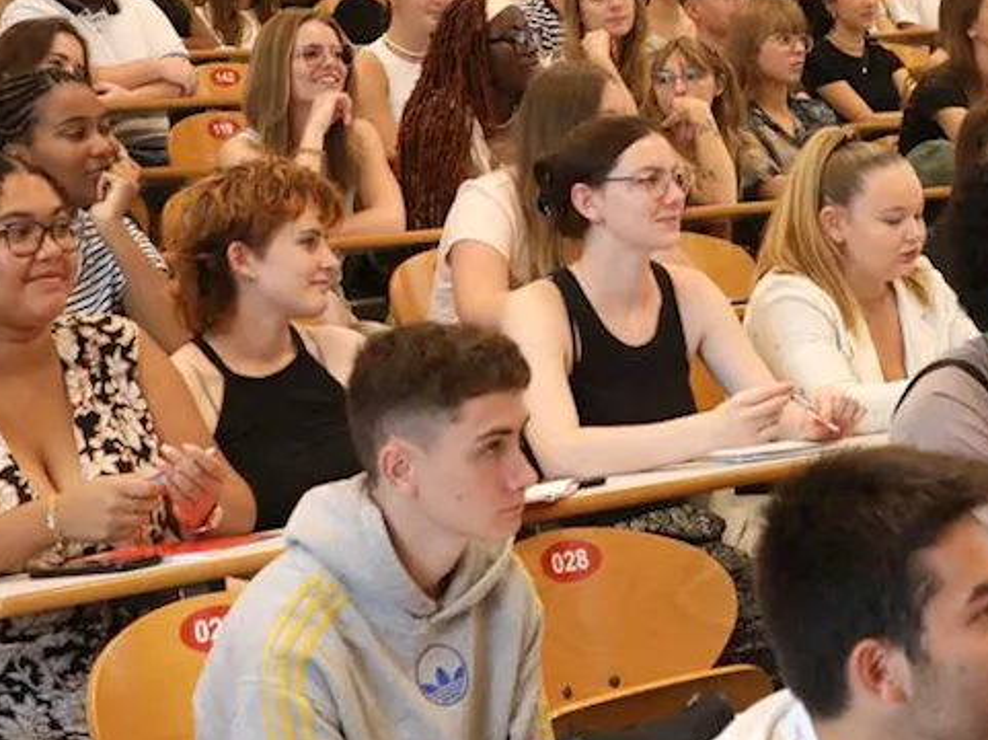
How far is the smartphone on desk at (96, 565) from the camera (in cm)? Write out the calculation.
Edges: (29, 573), (163, 554)
Actual size ≈ 17.9 cm
Size in pixels = √((163 − 29)² + (573 − 554)²) = 135 px
Focal length ≈ 2560 px
Depth = focal length × actual size / size in pixels = 2560 × 17.9 / 135 = 339.4 cm
